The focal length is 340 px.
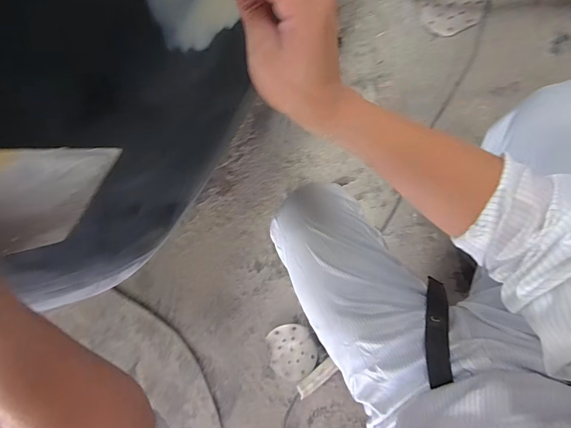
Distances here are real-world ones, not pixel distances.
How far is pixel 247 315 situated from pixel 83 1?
81.5 centimetres

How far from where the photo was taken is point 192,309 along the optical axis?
0.971 m

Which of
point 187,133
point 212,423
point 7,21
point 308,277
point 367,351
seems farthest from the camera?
point 212,423

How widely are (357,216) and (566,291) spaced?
0.393 meters

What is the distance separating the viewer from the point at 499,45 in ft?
2.380

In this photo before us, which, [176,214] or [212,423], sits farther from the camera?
[212,423]

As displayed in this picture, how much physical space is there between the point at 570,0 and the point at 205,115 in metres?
0.833

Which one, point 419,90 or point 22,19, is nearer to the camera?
point 22,19

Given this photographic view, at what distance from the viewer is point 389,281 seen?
22.34 inches

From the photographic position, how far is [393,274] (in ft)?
1.900

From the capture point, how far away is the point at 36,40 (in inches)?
9.11

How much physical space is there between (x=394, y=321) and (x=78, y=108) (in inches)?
19.17

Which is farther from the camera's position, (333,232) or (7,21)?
(333,232)

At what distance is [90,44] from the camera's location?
0.258 meters

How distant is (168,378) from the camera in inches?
39.65

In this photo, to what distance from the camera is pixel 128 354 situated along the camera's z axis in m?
1.058

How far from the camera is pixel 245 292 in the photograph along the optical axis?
0.934m

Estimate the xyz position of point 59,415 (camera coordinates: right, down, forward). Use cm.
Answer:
(-16.8, 14.9, 27.0)

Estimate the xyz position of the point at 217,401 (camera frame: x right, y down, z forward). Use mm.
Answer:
(-187, 514, 979)

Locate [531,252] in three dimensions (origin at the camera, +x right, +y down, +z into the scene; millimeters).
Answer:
(198, 30, 264)

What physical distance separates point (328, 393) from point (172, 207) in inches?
27.37

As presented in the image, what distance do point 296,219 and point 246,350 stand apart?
1.717 feet

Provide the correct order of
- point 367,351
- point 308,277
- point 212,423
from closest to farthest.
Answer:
point 367,351 → point 308,277 → point 212,423
